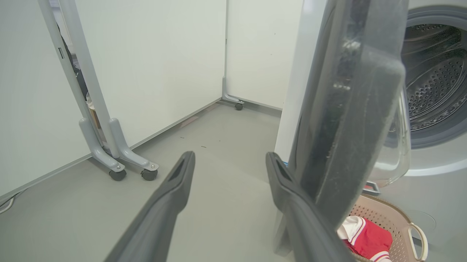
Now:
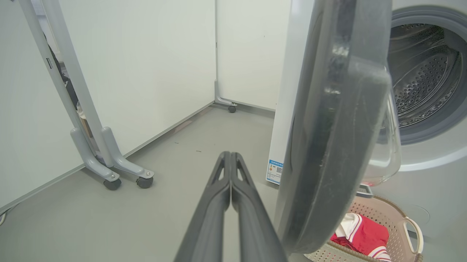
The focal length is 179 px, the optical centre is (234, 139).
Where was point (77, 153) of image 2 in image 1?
[84, 143]
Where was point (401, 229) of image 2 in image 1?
[405, 235]
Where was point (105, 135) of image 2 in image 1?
[112, 127]
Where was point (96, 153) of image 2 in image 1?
[103, 144]
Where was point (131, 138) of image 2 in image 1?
[138, 131]
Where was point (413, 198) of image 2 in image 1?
[420, 205]
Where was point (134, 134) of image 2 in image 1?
[140, 127]
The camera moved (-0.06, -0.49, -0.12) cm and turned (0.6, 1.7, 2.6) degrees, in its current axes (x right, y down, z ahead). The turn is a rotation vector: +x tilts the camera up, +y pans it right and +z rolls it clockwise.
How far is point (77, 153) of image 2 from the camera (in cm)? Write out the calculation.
Same point in image 1: (84, 143)
Lens distortion: too large to triangulate
Depth ≈ 66.2 cm
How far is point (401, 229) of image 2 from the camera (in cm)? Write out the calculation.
Same point in image 1: (405, 235)
Lens distortion: too large to triangulate
Depth ≈ 41.0 cm
